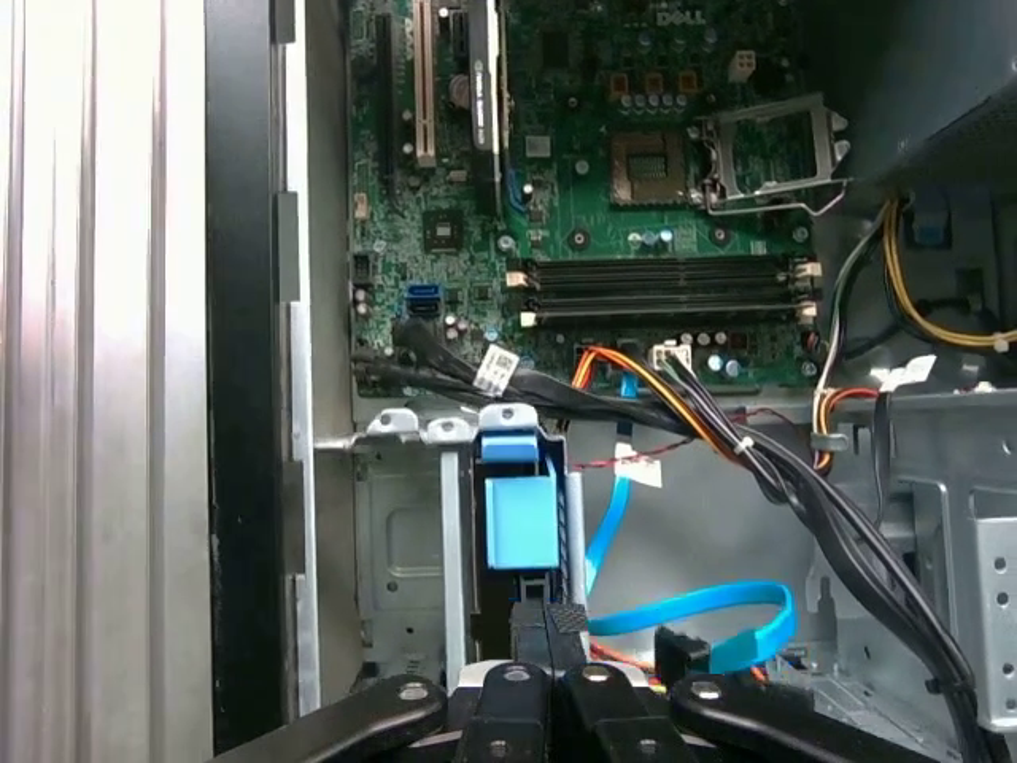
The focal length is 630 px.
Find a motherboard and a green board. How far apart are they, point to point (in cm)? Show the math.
Motherboard: at (580, 174), depth: about 33.7 cm
Green board: at (574, 51), depth: about 34.3 cm
Gap across the image: about 7.0 cm
Depth gap = 34.3 - 33.7 = 0.6 cm
Straight-line distance = sqrt(gap across the image^2 + depth gap^2) = sqrt(7.0^2 + 0.6^2) = 7.0 cm
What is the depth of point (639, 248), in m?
0.338
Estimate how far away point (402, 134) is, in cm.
33.5
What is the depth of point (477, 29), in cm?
27.1
